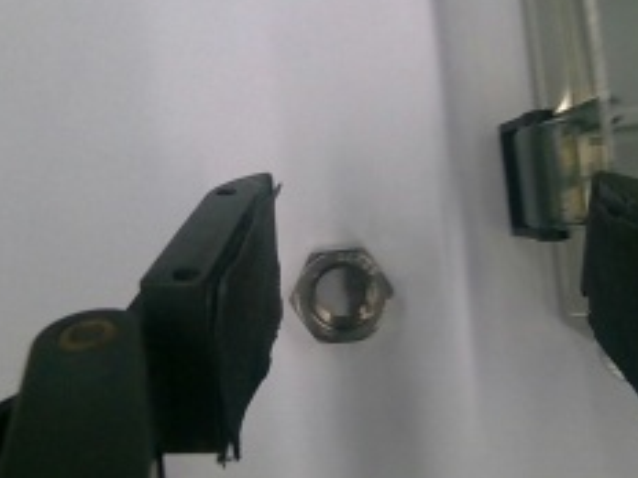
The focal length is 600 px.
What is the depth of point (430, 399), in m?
0.147
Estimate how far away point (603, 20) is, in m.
0.149
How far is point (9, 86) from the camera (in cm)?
14.1
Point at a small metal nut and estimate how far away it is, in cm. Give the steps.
Location: (347, 322)
Edge pixels: (321, 338), (362, 248)
Size in the image = sqrt((362 - 321)**2 + (338 - 248)**2) = 99 px
Physical size ~ 2.2 cm
Distance from the camera = focal length * physical size / size in the image = 600 * 2.2 / 99 = 13.3 cm
